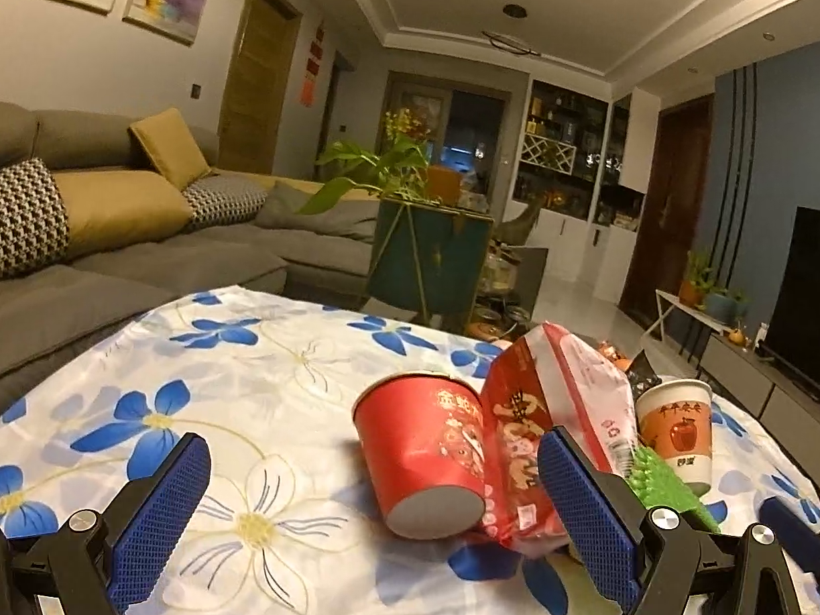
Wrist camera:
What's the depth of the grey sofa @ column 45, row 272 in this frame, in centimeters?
approx. 81.4 centimeters
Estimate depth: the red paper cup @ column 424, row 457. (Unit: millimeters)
approx. 187 millimeters
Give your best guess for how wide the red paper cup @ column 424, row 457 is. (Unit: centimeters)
approx. 6.3 centimeters
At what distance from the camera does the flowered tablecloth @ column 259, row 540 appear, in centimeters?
approx. 16.6 centimeters
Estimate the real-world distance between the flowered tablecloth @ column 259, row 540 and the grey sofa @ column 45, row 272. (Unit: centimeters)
approx. 107.7 centimeters
